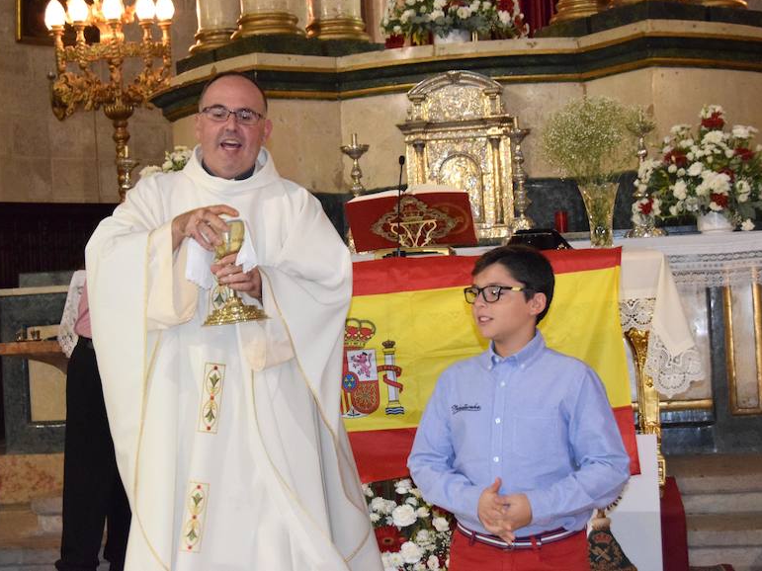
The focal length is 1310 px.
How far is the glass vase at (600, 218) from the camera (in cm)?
703.5
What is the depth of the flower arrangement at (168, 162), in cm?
802.3
